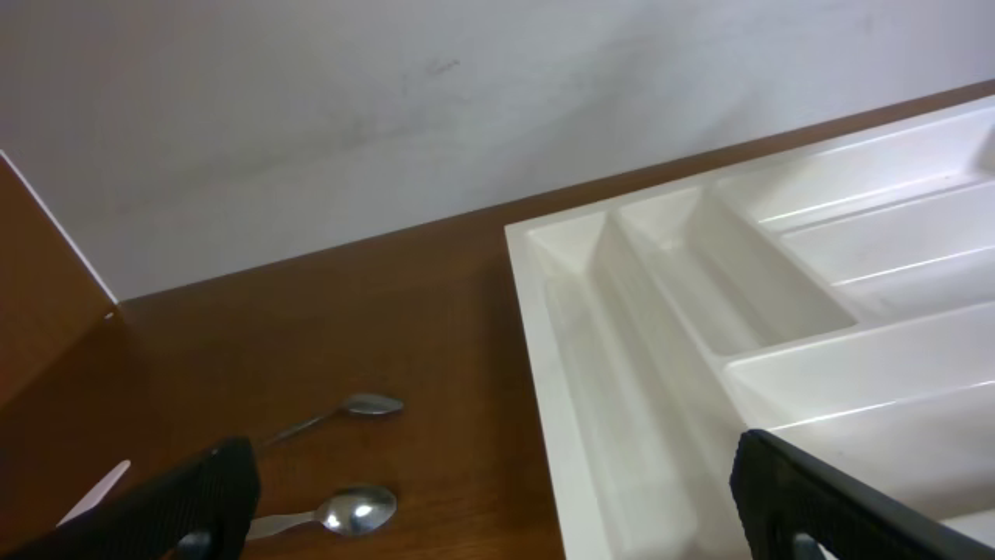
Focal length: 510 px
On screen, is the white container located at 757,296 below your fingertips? no
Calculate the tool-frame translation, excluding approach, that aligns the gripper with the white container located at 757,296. 182 mm right and 93 mm down
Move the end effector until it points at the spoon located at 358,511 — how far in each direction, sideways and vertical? 79 mm left and 167 mm down
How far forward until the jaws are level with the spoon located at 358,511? 125 mm
